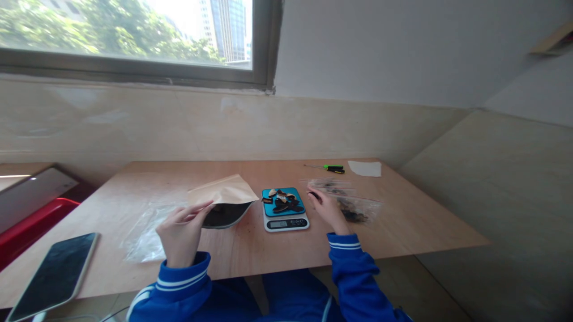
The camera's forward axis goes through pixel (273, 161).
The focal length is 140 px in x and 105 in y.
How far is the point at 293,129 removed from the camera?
59.7cm

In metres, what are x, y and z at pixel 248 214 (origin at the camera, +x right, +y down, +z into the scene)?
(-0.079, 0.223, 0.452)

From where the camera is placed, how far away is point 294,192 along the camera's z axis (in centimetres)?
50.5

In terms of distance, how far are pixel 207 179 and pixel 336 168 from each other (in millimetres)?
570

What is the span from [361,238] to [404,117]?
69.2cm

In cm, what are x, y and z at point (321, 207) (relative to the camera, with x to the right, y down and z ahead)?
(12.0, 15.2, 35.8)

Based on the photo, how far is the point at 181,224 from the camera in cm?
23.5

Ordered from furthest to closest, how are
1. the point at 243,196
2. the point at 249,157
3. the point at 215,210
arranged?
the point at 249,157
the point at 215,210
the point at 243,196

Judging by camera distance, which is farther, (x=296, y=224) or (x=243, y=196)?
(x=296, y=224)

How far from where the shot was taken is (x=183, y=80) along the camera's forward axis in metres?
0.423

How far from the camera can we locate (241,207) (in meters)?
0.468

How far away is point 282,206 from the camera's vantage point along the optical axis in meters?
0.446

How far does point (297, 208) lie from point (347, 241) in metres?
0.170

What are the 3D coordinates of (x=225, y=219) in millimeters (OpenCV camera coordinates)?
(-140, 223, 415)

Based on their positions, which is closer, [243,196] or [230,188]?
[243,196]

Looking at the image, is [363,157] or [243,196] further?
[363,157]

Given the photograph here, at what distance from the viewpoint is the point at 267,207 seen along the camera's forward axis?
0.446 metres

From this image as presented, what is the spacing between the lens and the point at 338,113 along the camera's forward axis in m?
0.564

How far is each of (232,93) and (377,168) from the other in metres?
0.769

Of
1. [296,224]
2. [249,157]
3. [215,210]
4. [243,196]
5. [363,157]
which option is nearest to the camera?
[243,196]

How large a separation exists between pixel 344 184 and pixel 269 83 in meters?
0.535

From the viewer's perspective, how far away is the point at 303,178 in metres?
0.618

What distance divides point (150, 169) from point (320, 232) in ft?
2.370
